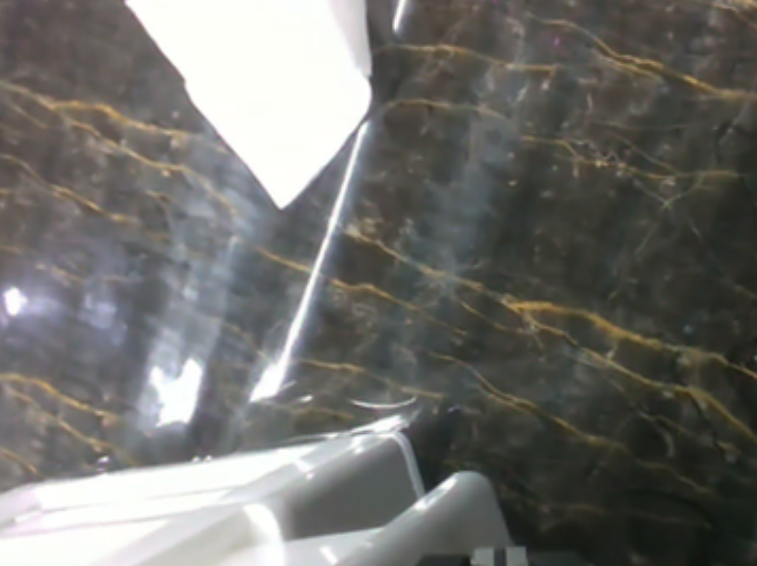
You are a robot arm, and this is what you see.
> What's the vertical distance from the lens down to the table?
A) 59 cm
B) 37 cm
B
